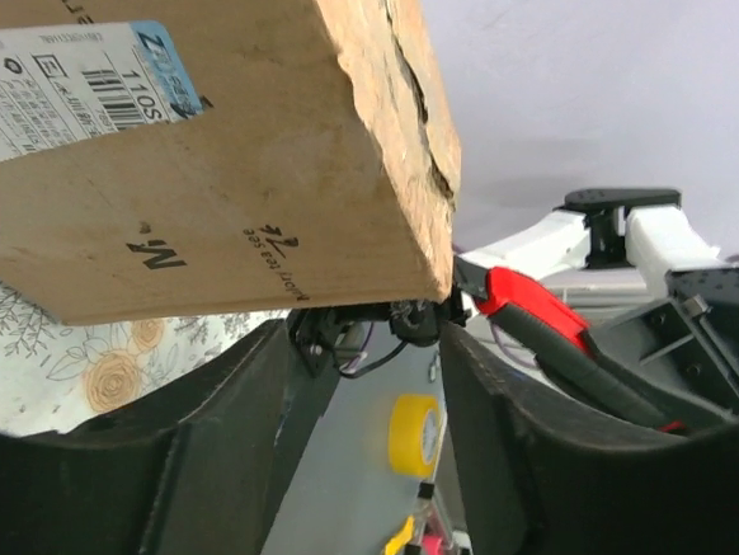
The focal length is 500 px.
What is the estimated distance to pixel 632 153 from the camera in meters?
0.66

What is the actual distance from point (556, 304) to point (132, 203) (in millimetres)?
183

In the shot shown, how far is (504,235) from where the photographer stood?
0.80 meters

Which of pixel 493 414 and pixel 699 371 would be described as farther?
pixel 699 371

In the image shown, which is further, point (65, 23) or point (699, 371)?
point (699, 371)

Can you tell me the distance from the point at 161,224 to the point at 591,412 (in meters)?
0.15

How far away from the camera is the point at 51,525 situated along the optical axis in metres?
0.05

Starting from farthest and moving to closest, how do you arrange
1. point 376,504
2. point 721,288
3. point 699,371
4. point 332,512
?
point 376,504 → point 332,512 → point 721,288 → point 699,371

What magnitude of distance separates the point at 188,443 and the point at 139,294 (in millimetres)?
175

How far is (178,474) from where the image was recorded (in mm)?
69

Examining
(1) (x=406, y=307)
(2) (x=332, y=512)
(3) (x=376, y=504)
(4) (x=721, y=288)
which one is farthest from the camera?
(3) (x=376, y=504)

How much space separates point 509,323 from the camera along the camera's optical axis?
22.3 centimetres

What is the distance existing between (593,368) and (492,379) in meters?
0.15

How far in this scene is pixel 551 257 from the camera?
0.56 m

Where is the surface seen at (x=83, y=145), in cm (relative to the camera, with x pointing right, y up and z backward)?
(-8.8, 4.1, -15.1)

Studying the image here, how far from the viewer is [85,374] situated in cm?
29.4

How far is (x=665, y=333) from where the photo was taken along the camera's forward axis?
263 mm

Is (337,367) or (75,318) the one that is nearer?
(75,318)

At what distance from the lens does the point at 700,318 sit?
0.27 metres

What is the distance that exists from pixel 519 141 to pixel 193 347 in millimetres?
525

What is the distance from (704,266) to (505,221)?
15.26 inches

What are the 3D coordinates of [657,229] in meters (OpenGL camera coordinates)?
(0.295, 0.050, -0.508)

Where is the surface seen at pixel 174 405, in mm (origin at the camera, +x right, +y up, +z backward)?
(-33, -21, -83)
